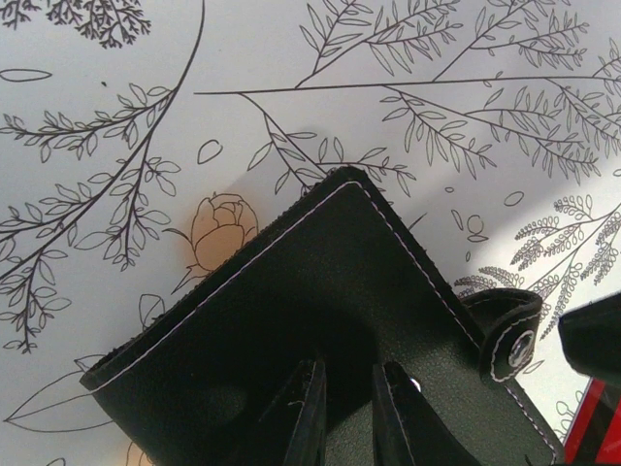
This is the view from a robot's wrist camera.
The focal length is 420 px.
depth of pixel [308, 249]: 0.091 m
pixel [124, 400] depth (from camera): 0.084 m
depth of pixel [232, 123]: 0.102 m
pixel [541, 74] depth value: 0.126 m
depth to pixel [491, 430]: 0.108 m
pixel [482, 108] z distance from camera: 0.121 m
depth to pixel [54, 115]: 0.093 m
